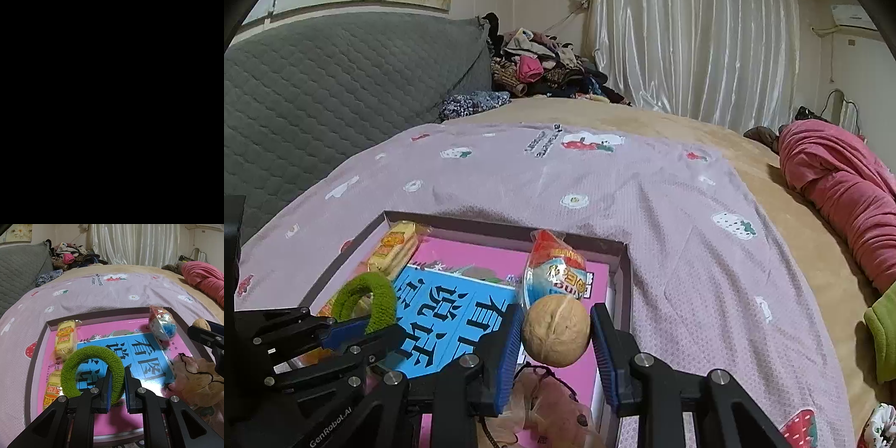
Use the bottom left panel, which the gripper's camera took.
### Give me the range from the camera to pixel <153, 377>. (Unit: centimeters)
14.5 centimeters

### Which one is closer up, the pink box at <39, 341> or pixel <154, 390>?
pixel <154, 390>

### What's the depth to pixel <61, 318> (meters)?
0.215 meters

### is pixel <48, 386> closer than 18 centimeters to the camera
yes

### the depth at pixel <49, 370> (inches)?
6.2 inches

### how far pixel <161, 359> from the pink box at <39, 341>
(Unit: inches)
9.1 inches

